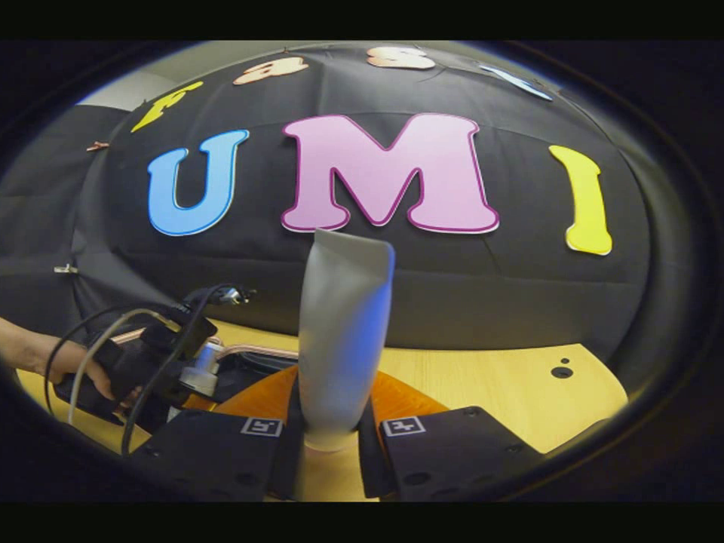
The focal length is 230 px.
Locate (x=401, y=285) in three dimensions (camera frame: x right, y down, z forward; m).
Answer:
(0.071, 0.027, 0.405)

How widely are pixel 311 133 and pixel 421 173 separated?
0.668 ft

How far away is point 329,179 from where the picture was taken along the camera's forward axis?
0.354 m

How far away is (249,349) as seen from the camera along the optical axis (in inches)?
13.52

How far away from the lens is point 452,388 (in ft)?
1.031

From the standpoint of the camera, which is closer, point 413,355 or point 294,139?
point 294,139

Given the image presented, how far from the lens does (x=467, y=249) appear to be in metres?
0.365

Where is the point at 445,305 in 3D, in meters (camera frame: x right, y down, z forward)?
(0.162, 0.069, 0.412)

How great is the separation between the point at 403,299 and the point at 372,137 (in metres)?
0.332

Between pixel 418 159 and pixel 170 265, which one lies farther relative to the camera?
pixel 170 265

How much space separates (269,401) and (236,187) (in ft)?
1.459

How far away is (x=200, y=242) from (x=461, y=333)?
625 mm

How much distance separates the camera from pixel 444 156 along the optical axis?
1.020ft

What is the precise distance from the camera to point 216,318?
1.794ft

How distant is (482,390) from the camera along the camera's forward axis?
293mm

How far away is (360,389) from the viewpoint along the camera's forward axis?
73 millimetres

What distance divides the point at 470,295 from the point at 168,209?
703 mm

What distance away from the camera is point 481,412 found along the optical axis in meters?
0.063

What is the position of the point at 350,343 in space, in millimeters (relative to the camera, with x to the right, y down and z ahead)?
(-3, 25, 69)
